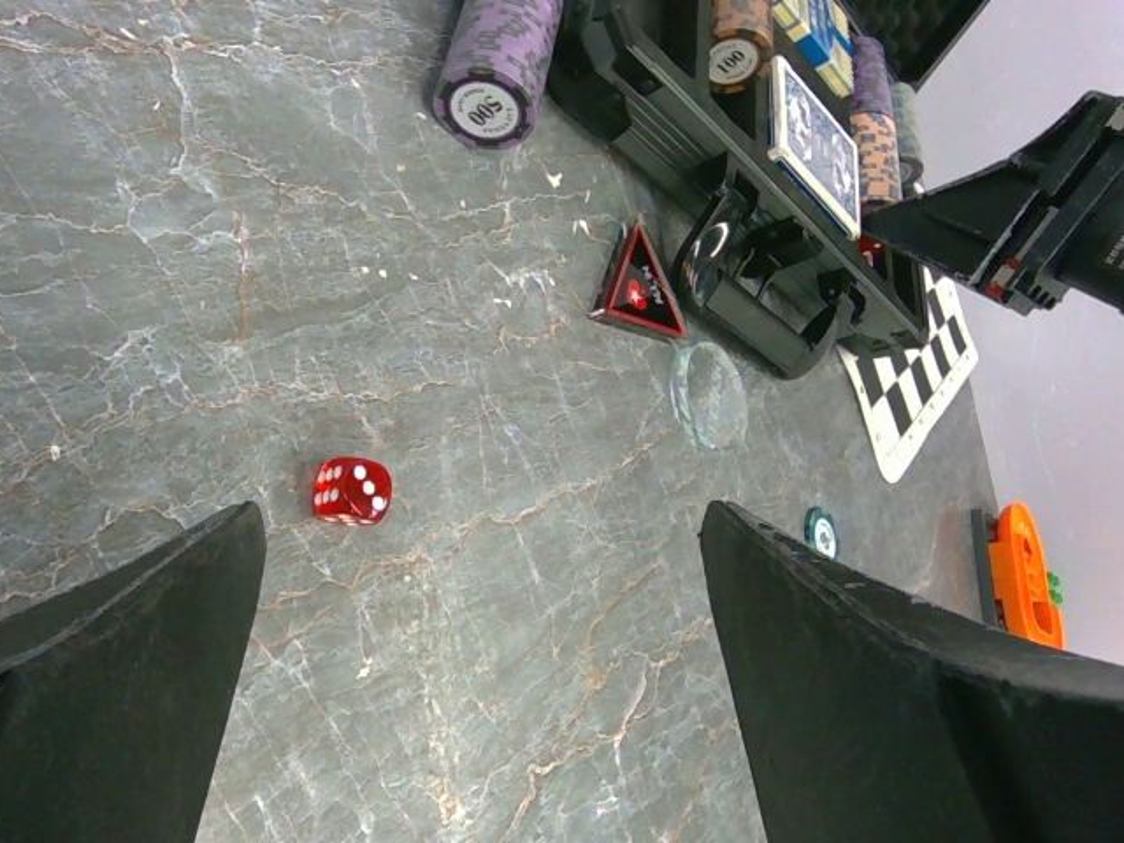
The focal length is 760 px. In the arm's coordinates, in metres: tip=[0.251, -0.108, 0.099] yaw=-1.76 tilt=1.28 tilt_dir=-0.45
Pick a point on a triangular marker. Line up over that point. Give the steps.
Triangular marker: at (636, 308)
Spot straight below the gripper: (267, 564)
Gap right in the image: about 0.168 m
Gap up in the image: about 0.130 m
Image right, in the arm's axes = (cos(yaw), sin(yaw)) = (cos(-1.76), sin(-1.76)) = (-0.188, -0.982)
Image up, in the arm's axes = (-sin(yaw), cos(yaw)) = (0.982, -0.188)
Move = gap right * image right + gap up * image up = 0.168 * (-0.188, -0.982) + 0.130 * (0.982, -0.188) = (0.096, -0.189) m
New position = tip + move = (0.251, -0.108) + (0.096, -0.189) = (0.347, -0.297) m
Length of the move = sqrt(0.096^2 + (-0.189)^2) = 0.212 m
Lined up already (within 0.02 m)? 0.212 >= 0.02, so no
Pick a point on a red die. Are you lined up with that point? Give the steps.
Red die: at (352, 483)
Spot straight below the gripper: (267, 564)
Gap right in the image: about 0.017 m
Gap up in the image: about 0.024 m
Image right, in the arm's axes = (cos(yaw), sin(yaw)) = (cos(-1.76), sin(-1.76)) = (-0.188, -0.982)
Image up, in the arm's axes = (-sin(yaw), cos(yaw)) = (0.982, -0.188)
Move = gap right * image right + gap up * image up = 0.017 * (-0.188, -0.982) + 0.024 * (0.982, -0.188) = (0.020, -0.021) m
New position = tip + move = (0.251, -0.108) + (0.020, -0.021) = (0.271, -0.129) m
Length of the move = sqrt(0.020^2 + (-0.021)^2) = 0.029 m
Lined up (within 0.02 m)? 0.029 >= 0.02, so no
